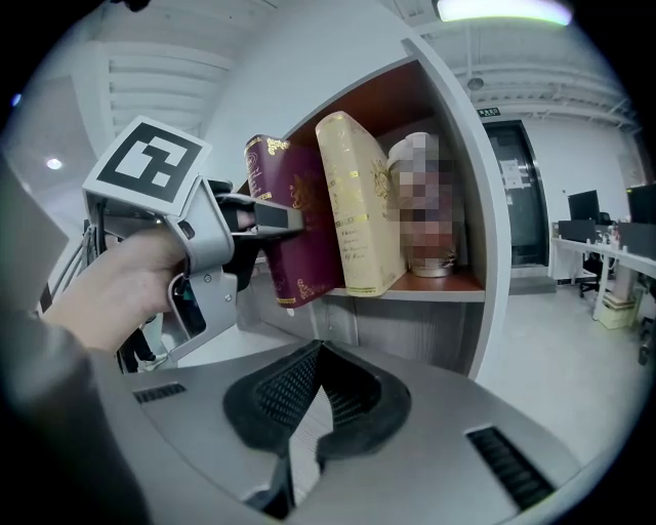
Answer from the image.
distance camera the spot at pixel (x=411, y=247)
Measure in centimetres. Close to 20.1 centimetres.
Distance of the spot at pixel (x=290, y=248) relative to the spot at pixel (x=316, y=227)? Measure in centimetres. Straight line: 5.1 centimetres.
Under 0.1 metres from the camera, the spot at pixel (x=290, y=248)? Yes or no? no
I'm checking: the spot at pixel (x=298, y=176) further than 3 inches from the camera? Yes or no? yes
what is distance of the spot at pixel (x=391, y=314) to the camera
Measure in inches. The camera is 12.6 inches from the spot at pixel (x=391, y=314).
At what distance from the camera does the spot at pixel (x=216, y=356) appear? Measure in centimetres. It's 47.8 centimetres away.
